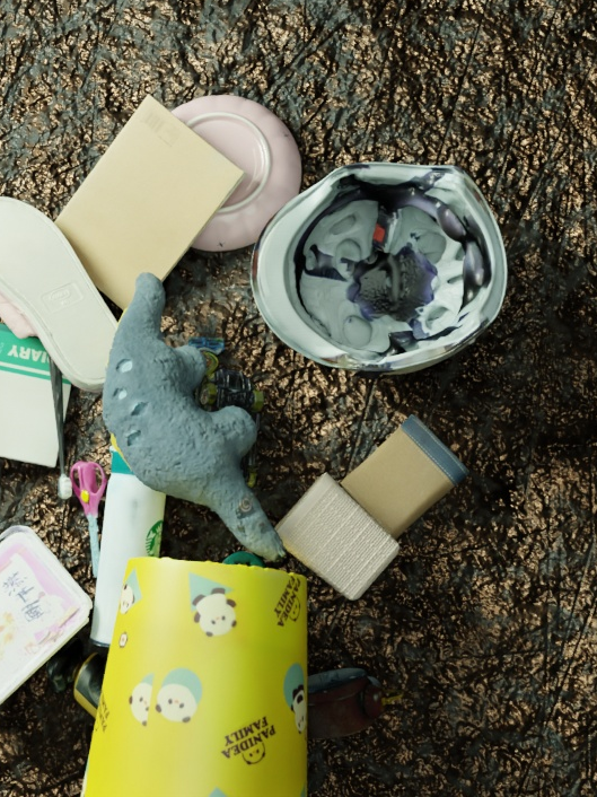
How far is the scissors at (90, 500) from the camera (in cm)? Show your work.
Edges: (73, 464), (96, 577)
True size across the view ≈ 12.8 cm
Size in the image = √((96 − 73)² + (577 − 464)²) = 115 px
Focal length ≈ 1040 px
Distance = focal length × true size / size in the image = 1040 × 12.8 / 115 = 115.8 cm
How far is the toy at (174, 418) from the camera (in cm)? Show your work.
Edges: (119, 319), (280, 558)
True size across the view ≈ 30.1 cm
Size in the image = √((280 − 119)² + (558 − 319)²) = 288 px
Distance = focal length × true size / size in the image = 1040 × 30.1 / 288 = 108.7 cm
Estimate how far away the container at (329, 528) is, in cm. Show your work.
Edges: (296, 502), (379, 575)
True size across the view ≈ 11.8 cm
Size in the image = √((379 − 296)² + (575 − 502)²) = 111 px
Distance = focal length × true size / size in the image = 1040 × 11.8 / 111 = 110.6 cm
